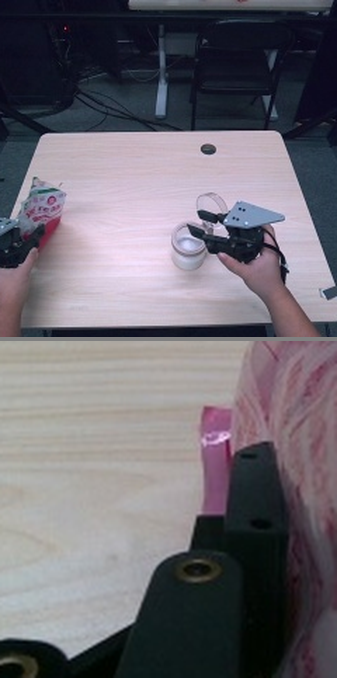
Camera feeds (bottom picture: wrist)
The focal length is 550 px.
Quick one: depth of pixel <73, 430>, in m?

Approximately 0.194 meters.

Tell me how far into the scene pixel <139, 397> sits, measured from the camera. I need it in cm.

Close to 20.2 centimeters.

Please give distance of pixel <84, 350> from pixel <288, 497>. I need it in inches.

I get 6.0 inches.

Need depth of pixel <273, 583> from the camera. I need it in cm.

8.3 centimeters.

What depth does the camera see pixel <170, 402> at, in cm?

It's roughly 20.0 centimeters from the lens.

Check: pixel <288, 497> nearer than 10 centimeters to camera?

Yes.

